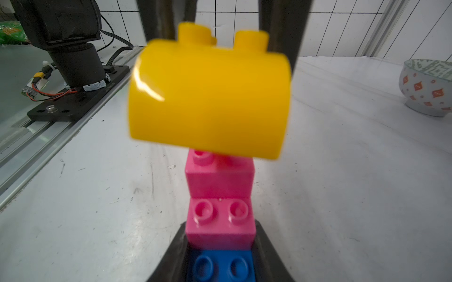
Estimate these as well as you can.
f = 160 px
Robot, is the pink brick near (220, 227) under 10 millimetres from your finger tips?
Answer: no
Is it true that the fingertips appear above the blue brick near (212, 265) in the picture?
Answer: yes
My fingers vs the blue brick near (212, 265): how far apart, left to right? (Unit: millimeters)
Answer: left: 3 millimetres
